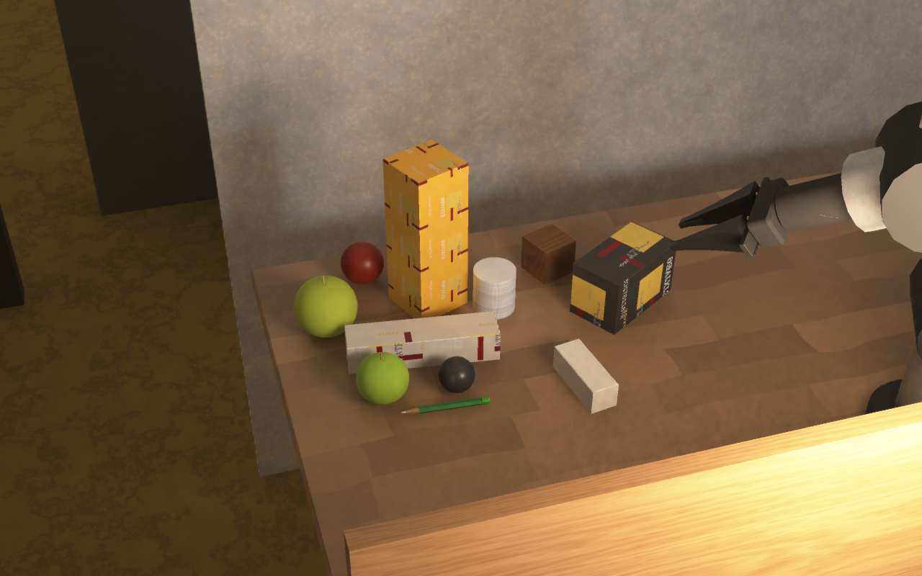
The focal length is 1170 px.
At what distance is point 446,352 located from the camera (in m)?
1.396

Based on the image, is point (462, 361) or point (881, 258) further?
point (881, 258)

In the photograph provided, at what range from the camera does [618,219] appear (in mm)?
1659

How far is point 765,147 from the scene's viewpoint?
7.013 feet

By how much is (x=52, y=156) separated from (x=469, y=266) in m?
2.015

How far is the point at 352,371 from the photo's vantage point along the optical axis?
54.79 inches

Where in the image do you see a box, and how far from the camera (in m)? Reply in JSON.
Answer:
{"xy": [621, 277], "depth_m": 1.419}

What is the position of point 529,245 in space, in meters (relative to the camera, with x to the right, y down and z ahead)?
(0.090, -0.055, 1.531)

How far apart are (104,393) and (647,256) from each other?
141.5 cm

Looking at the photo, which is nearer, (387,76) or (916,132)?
(916,132)

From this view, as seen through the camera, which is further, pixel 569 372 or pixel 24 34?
pixel 24 34

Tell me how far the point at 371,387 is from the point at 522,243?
0.335 meters

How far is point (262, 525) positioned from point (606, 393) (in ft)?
3.395

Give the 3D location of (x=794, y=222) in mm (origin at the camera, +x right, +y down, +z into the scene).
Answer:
(317, -62, 1112)

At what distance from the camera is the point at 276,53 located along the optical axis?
1755 millimetres

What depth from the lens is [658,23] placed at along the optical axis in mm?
1916

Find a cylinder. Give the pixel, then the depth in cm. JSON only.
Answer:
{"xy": [494, 286], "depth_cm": 144.7}

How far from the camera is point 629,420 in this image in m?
1.334

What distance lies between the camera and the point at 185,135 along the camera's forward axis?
290.7 cm
